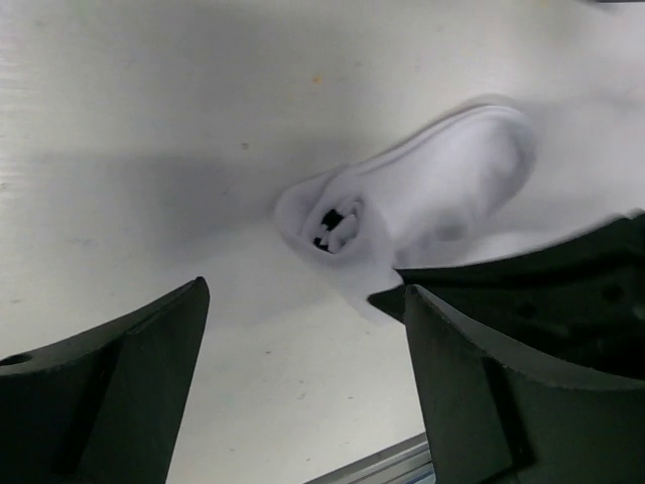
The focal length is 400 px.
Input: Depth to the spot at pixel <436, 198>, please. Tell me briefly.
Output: The spot at pixel <436, 198> sits about 10 inches away.
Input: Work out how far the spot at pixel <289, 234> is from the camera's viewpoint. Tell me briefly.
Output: It's roughly 8 inches from the lens.
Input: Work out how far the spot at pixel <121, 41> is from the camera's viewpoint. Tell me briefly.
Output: Around 5 inches.
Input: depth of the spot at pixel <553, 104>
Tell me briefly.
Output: Approximately 10 inches.
